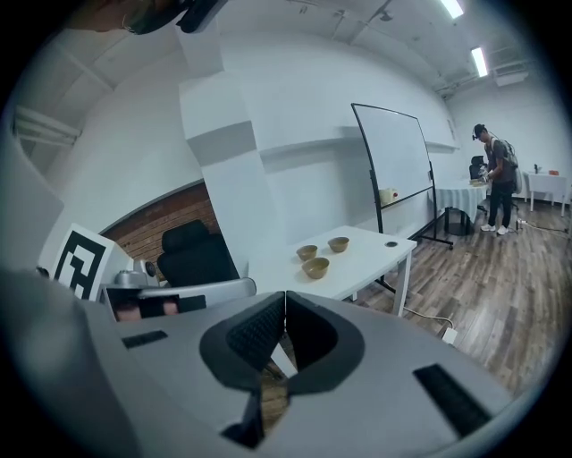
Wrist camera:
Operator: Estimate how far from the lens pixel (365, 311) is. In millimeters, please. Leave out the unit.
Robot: 74
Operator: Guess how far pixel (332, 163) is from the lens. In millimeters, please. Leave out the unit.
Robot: 1150
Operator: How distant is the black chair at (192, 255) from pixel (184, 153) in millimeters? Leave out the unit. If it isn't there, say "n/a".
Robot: 754
